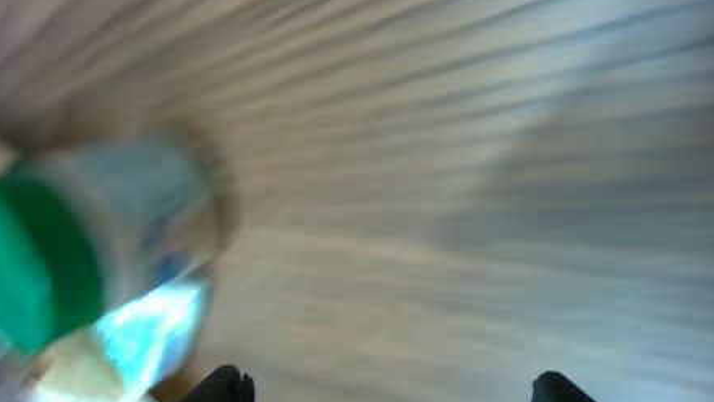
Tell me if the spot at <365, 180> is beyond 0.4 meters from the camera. no
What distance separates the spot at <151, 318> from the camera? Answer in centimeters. about 26.6 centimeters
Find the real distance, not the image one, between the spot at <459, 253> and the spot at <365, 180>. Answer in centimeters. about 4.4 centimeters
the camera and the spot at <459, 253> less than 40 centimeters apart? yes
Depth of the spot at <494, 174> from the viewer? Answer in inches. about 6.6 inches
